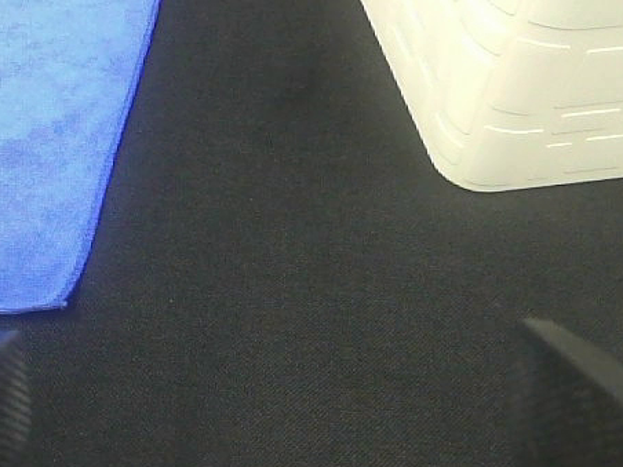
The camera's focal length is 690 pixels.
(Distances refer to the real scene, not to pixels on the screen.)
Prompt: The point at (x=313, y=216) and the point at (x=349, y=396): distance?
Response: 11.3 cm

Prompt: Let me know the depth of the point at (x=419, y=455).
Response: 32.9 cm

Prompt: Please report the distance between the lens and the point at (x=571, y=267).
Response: 39.9 cm

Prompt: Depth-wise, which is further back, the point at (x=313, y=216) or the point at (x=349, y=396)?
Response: The point at (x=313, y=216)

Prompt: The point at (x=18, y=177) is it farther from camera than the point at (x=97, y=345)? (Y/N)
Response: Y

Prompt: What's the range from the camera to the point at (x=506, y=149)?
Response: 38.3 cm

